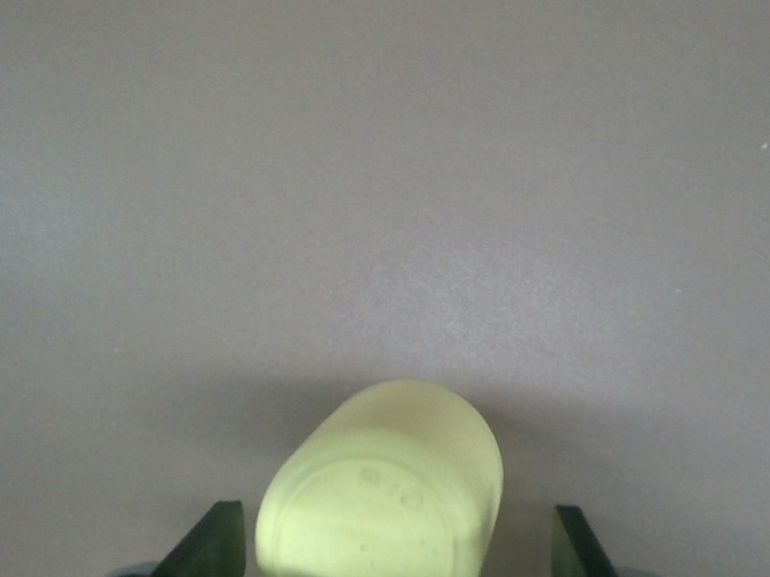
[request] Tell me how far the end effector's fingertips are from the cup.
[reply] 4 centimeters
